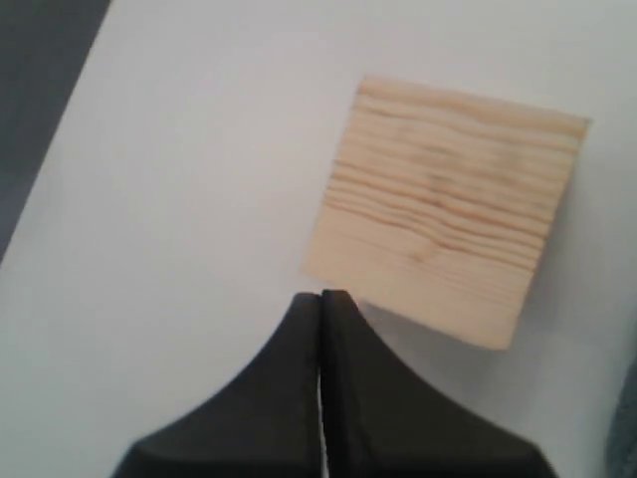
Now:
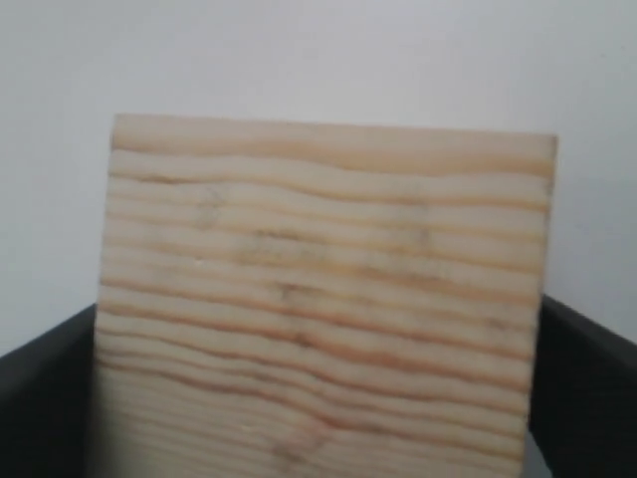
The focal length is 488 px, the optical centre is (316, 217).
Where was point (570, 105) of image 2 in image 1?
[617, 88]
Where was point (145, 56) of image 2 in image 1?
[328, 16]
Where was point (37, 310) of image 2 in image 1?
[224, 179]
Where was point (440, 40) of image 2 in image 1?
[538, 32]
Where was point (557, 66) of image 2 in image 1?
[614, 61]
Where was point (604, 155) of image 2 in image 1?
[633, 124]
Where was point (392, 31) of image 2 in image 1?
[506, 21]
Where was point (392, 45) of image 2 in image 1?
[504, 31]
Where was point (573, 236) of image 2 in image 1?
[601, 174]
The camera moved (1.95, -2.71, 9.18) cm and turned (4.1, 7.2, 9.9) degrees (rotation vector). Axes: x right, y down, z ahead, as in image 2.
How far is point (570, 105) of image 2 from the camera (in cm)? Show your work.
Match in image 1: (617, 88)
Lens distortion: small
Without the rotation = (617, 88) rotated by (-4.1, -7.2, -9.9) degrees = (513, 91)
Parallax in x = 513 - 570 = -57 px
Pixels from centre = 513 - 316 = 197 px
Depth = (focal length · move right - pixels from centre · move ahead) / parallax = (488 · 1.95 - 197 · 9.18) / (-57) = (951.6 - 1808.46) / (-57) = -856.86 / (-57) = 15.0 cm
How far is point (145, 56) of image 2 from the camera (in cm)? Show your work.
Match in image 1: (328, 16)
Lens distortion: small
Without the rotation = (328, 16) rotated by (-4.1, -7.2, -9.9) degrees = (236, 60)
Parallax in x = 236 - 145 = 91 px
Pixels from centre = 236 - 316 = -80 px
Depth = (focal length · move right - pixels from centre · move ahead) / parallax = (488 · 1.95 - (-80) · 9.18) / 91 = (951.6 - (-734.4)) / 91 = 1686 / 91 = 18.5 cm
